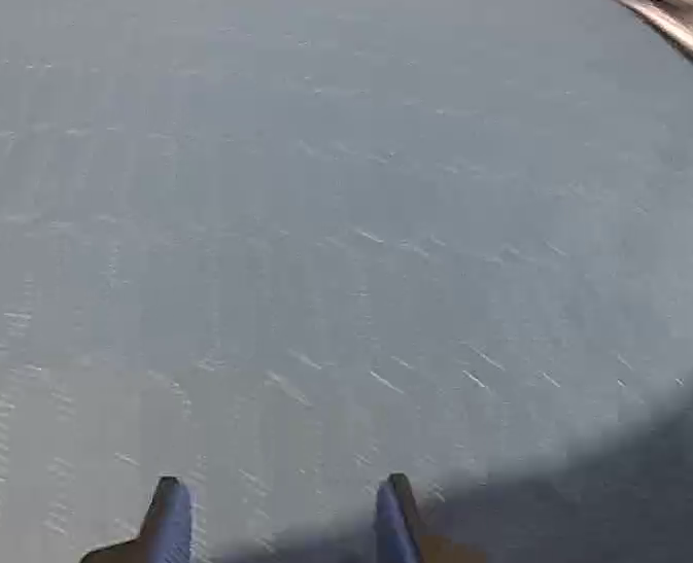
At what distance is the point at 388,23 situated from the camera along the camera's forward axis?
51.2 cm

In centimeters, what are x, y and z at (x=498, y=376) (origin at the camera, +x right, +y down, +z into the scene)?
(6.1, 3.7, 24.6)

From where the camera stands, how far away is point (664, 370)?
0.281m

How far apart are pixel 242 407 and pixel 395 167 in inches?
7.17

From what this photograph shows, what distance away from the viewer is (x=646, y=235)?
37.8 centimetres

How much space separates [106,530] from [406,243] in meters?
0.185

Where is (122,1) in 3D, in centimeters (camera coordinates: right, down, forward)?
(-16.0, -21.1, 41.8)

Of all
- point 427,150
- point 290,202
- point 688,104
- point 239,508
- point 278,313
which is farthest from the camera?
point 688,104

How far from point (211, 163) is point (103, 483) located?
171 millimetres

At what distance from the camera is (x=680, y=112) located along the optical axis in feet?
2.052

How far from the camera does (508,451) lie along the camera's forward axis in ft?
0.709

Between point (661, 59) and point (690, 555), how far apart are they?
80.6 cm

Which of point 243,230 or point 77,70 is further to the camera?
point 77,70

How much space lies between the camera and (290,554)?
0.536ft

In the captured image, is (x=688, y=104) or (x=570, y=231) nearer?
(x=570, y=231)

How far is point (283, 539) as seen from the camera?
166mm

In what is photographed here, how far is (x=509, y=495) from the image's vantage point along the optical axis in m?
0.200

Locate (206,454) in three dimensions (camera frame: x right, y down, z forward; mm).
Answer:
(-41, 51, 181)

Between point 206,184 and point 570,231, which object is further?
point 570,231

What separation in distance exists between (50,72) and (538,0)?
2.212 feet

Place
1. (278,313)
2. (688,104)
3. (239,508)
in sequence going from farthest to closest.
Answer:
(688,104) → (278,313) → (239,508)

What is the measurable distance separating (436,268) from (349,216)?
4.6cm

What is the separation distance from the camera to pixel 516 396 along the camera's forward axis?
0.239 metres
